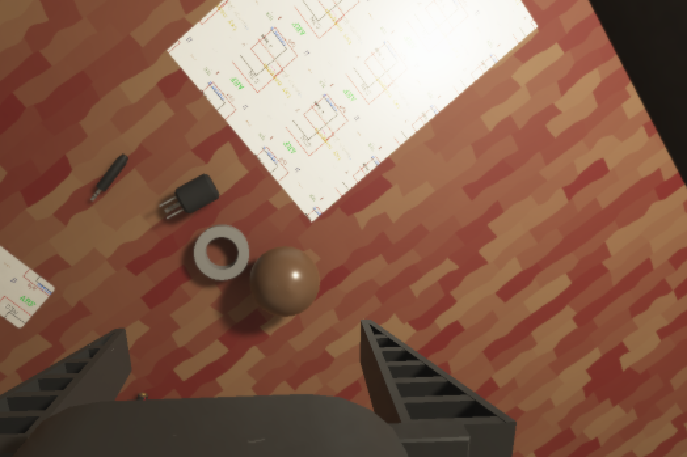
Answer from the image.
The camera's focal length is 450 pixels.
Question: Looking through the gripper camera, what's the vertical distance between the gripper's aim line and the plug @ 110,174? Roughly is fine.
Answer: Up 3 centimetres

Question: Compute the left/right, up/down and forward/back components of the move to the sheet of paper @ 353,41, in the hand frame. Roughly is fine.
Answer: Right 8 centimetres, up 15 centimetres and forward 33 centimetres

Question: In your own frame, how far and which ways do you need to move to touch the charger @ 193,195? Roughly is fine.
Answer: Left 7 centimetres, up 1 centimetre and forward 26 centimetres

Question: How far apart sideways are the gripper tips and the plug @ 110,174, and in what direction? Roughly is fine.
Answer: Left 15 centimetres

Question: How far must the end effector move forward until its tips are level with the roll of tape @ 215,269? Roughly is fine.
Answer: About 27 centimetres

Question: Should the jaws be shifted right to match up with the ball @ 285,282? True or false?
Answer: True

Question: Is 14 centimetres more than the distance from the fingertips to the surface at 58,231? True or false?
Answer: False

